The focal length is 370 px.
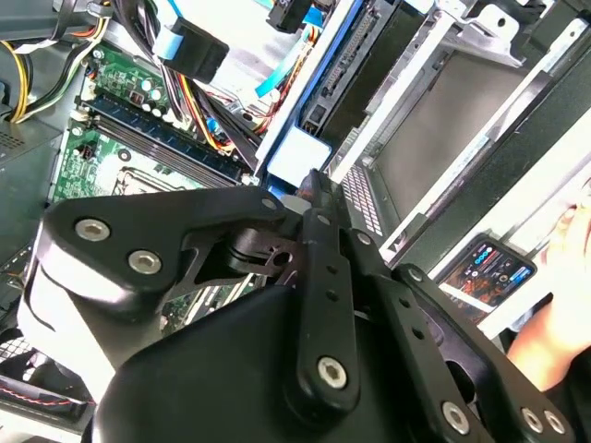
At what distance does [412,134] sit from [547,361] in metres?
0.378

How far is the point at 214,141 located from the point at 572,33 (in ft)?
0.733

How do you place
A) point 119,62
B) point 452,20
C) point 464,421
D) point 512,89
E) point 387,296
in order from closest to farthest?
point 464,421
point 387,296
point 452,20
point 512,89
point 119,62

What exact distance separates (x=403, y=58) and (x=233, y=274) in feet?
0.387

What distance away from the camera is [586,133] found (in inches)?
12.74

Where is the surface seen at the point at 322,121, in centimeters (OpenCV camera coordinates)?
(1.3, -4.6, 17.1)

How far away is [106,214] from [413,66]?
0.137m

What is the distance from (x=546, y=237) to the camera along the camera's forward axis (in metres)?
0.378

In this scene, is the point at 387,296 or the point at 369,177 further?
the point at 369,177

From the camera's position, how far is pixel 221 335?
68mm

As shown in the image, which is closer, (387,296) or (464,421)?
(464,421)

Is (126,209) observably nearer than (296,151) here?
Yes

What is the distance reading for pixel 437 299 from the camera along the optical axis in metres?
0.112

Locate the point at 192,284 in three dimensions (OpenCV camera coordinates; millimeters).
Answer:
(-29, 19, 104)

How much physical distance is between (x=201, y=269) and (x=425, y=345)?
6.4cm

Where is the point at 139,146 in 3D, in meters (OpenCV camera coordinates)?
(-0.135, -0.064, 0.318)

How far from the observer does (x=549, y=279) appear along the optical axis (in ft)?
1.245

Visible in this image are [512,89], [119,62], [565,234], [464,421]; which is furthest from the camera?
[565,234]

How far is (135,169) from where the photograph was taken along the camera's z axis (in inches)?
13.20

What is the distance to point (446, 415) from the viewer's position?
0.066 m

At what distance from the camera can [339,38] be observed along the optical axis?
160 mm

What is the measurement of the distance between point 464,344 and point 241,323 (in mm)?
66

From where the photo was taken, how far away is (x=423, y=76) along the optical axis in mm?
296
